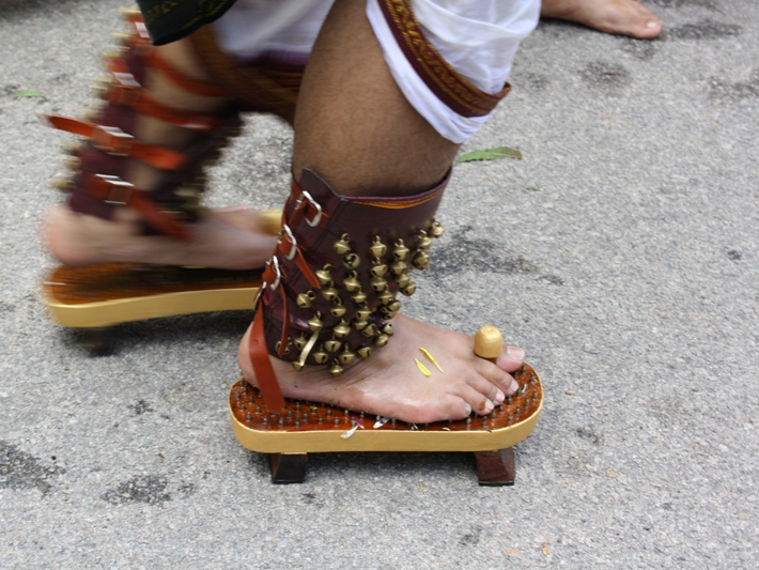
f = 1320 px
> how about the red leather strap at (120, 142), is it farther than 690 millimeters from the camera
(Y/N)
Y
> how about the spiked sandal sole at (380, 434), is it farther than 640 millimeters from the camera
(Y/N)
Y
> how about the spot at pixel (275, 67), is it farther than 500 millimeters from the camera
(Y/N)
Y
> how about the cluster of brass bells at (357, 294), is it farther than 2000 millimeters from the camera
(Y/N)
N
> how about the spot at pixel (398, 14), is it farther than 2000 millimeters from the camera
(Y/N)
N
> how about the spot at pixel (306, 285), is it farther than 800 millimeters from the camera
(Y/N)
Y
